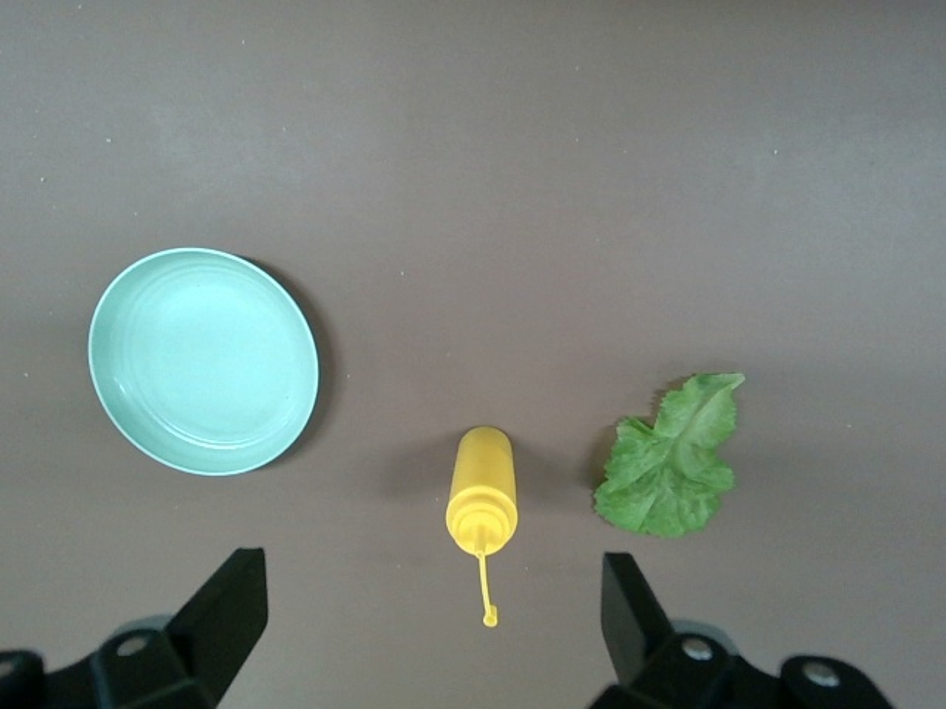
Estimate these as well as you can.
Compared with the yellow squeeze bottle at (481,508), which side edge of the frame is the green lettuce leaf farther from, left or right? left
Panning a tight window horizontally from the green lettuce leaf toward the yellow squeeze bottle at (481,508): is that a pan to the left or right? left
